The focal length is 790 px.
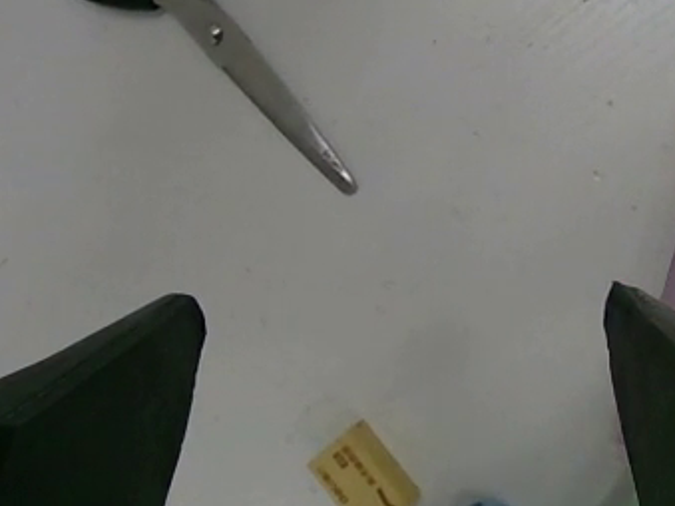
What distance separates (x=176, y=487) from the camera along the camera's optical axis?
31.4cm

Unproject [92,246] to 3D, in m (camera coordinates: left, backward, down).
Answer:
(0.092, -0.311, -0.003)

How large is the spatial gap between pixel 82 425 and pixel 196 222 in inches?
7.42

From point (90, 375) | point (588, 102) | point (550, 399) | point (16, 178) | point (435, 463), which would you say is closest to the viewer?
point (90, 375)

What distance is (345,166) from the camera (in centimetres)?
25.9

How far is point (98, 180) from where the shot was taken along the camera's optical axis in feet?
1.00

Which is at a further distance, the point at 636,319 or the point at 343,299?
the point at 343,299

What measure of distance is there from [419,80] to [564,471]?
13.1cm

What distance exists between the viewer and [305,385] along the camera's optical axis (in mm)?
280

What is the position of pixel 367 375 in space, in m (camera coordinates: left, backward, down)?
(-0.011, -0.269, 0.041)

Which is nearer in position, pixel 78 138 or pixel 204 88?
pixel 204 88

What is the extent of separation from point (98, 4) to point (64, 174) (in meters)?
0.07

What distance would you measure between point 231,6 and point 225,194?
2.53 inches

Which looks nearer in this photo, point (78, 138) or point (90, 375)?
point (90, 375)

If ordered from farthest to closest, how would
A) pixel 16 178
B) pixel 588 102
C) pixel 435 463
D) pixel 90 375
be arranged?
1. pixel 16 178
2. pixel 435 463
3. pixel 588 102
4. pixel 90 375

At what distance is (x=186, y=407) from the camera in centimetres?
14.6

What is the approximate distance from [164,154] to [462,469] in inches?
5.95

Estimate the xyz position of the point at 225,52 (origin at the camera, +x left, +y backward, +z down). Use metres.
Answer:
(0.037, -0.269, -0.068)

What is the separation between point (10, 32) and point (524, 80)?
0.661 feet

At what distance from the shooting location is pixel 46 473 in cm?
9.6

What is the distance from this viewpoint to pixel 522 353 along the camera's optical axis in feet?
0.80

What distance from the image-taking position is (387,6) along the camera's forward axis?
244 mm

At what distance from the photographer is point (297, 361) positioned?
0.28 meters
